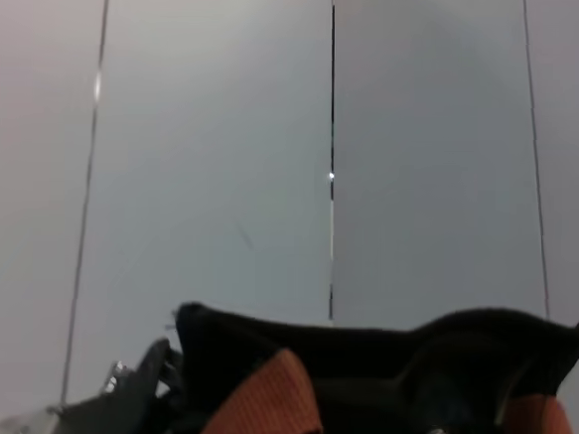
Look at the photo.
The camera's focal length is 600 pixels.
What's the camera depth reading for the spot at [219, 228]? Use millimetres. 924
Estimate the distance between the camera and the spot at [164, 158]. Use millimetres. 899
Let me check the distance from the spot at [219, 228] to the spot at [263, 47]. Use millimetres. 328
